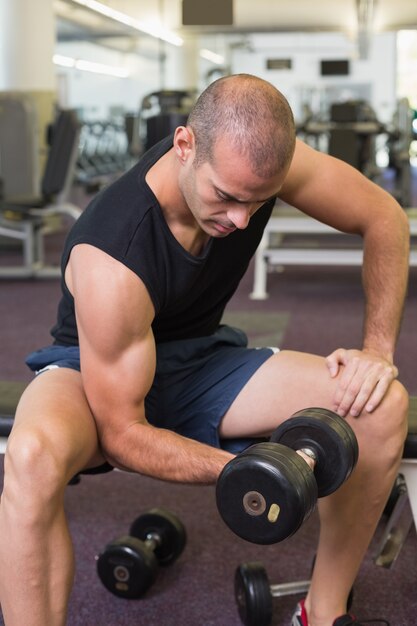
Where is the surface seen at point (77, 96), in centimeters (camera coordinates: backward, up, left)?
(-1116, 275, 166)

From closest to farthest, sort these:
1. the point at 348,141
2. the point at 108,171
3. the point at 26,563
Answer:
the point at 26,563 → the point at 348,141 → the point at 108,171

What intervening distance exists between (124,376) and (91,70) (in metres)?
10.1

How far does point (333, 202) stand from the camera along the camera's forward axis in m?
1.62

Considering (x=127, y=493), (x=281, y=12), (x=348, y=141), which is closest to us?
(x=127, y=493)

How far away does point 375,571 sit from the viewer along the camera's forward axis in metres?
1.84

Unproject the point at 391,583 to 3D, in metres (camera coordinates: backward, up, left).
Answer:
(-1.79, -0.55, -0.37)

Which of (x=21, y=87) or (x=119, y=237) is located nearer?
(x=119, y=237)

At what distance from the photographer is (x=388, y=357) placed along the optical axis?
1531 millimetres

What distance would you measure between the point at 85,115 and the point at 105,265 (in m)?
10.7

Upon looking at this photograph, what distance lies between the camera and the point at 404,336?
12.6ft

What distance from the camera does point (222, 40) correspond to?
930cm

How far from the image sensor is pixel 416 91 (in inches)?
392

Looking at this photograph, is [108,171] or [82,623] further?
[108,171]

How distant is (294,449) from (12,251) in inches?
201

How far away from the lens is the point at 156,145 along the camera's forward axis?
1523 millimetres

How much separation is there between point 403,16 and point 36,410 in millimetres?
6857

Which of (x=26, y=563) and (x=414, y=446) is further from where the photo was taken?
(x=414, y=446)

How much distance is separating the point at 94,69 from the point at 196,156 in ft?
33.0

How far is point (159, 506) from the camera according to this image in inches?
85.1

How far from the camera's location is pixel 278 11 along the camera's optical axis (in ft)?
25.8

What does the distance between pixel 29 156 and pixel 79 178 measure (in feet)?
12.9

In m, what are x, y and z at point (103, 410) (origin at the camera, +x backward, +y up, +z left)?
(-1.37, -0.15, 0.16)
